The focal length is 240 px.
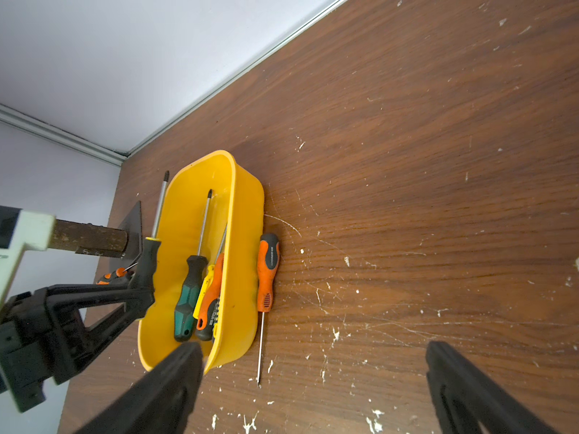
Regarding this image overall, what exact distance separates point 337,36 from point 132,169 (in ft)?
2.12

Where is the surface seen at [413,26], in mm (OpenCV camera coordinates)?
(144, -206, 273)

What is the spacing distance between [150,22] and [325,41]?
0.29m

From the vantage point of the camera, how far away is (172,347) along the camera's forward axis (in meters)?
0.34

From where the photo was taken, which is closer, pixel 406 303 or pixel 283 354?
pixel 406 303

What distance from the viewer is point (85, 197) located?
2.347 feet

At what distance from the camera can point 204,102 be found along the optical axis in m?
0.56

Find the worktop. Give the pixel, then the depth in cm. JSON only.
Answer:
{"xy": [452, 188], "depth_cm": 20.6}

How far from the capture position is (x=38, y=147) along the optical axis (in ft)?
2.16

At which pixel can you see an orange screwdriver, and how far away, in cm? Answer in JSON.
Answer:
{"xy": [267, 270], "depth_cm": 28.5}

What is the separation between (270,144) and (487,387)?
0.35m

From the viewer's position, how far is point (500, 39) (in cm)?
21.3

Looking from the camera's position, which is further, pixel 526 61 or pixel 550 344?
pixel 526 61

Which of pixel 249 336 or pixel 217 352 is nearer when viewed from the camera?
pixel 217 352

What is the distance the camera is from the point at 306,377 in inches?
9.55

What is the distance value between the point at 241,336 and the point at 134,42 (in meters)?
0.50

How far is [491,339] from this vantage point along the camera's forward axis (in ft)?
0.54

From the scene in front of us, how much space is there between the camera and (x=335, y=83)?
0.33 metres

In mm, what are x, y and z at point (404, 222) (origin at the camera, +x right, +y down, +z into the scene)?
(109, 5, 224)
